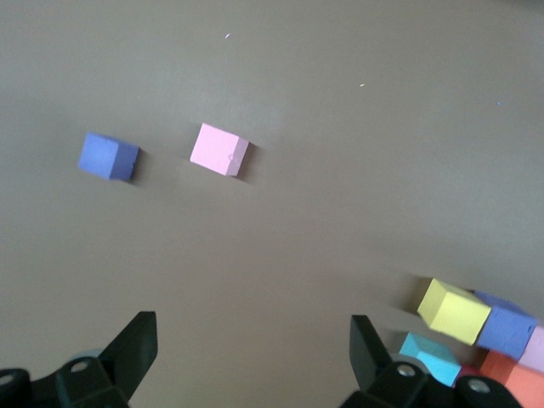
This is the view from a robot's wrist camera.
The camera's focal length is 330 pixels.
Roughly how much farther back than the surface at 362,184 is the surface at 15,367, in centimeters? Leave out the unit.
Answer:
13.9
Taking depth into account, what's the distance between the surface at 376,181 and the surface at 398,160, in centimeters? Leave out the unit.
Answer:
4.5
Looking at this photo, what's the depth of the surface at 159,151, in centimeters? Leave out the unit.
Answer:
56.2
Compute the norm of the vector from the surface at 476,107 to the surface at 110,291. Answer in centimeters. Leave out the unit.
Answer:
68.4
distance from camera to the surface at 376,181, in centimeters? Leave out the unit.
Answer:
51.2
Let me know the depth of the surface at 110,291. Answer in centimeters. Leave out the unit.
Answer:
60.5
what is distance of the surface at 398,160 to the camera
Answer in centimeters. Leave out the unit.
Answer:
50.4
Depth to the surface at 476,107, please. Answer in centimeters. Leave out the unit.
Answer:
48.0
